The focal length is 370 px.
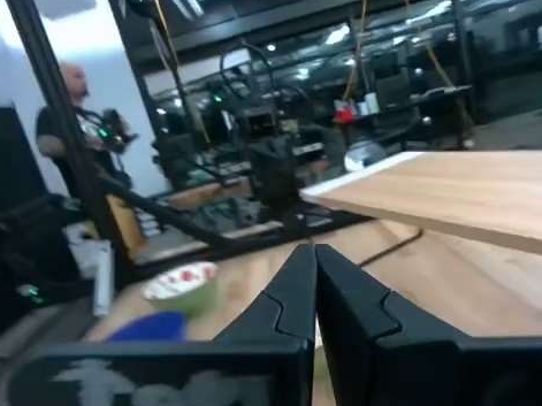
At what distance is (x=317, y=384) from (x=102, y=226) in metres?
0.572

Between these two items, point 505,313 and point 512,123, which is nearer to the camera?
point 505,313

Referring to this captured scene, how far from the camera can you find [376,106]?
4192 millimetres

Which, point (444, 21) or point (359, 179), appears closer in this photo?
point (359, 179)

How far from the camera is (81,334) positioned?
644 mm

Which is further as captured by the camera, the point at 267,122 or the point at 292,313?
the point at 267,122

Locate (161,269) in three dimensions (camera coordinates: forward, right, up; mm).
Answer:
(803, -231, -141)

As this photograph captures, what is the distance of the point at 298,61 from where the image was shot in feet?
13.820

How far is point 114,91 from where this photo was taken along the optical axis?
3.340 metres

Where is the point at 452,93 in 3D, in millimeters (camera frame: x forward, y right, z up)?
(4376, 2176, 1309)

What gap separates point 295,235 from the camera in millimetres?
775

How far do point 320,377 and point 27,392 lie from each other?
0.375 m

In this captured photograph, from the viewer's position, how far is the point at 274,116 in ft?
1.989

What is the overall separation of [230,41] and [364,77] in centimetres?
156.7

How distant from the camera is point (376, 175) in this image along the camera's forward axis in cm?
49.3

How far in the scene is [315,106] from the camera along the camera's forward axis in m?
4.318

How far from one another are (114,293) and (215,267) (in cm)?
29.0
